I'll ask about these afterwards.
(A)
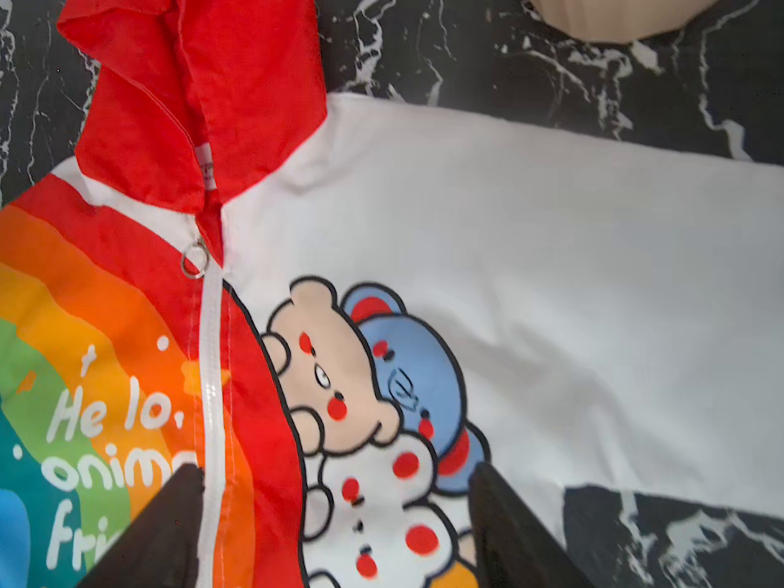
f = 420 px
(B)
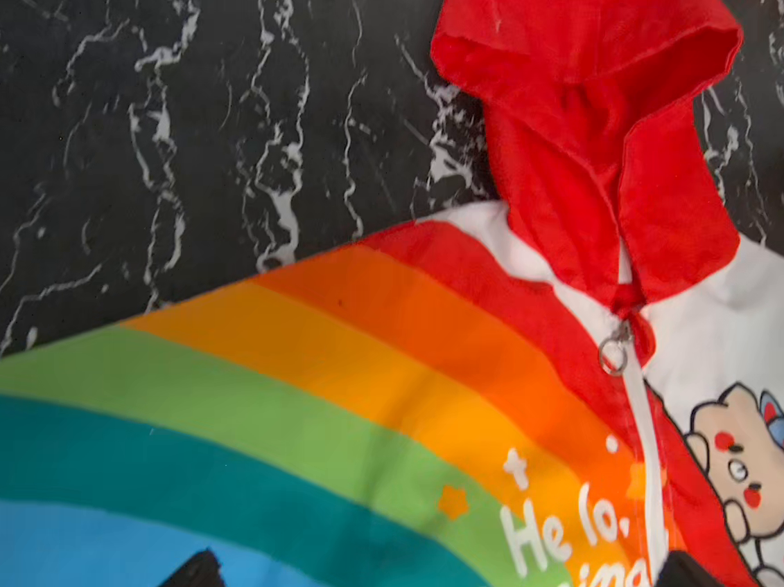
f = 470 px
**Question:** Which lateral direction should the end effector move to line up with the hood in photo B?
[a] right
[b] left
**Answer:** [a] right

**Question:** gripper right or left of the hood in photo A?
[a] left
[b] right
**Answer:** [b] right

